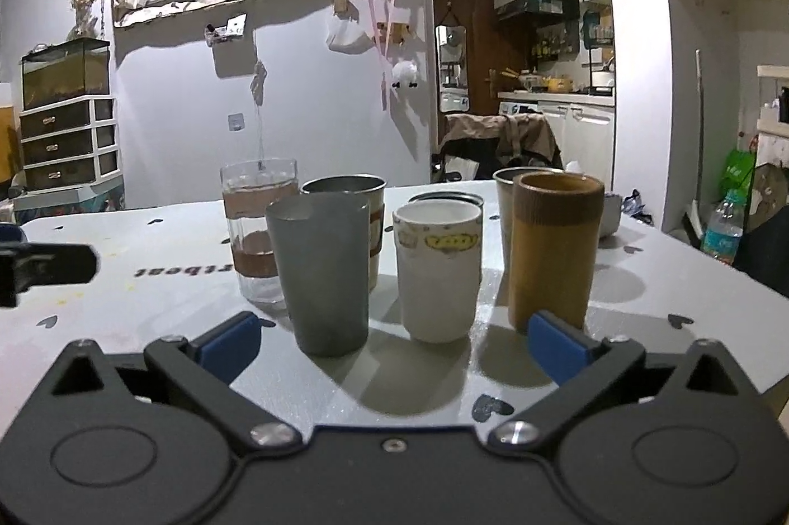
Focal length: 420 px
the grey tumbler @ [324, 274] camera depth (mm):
281
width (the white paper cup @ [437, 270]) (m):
0.061
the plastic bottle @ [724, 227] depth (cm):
125.7
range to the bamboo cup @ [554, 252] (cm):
28.3
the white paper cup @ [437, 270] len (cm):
11.8
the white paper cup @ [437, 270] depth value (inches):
11.1
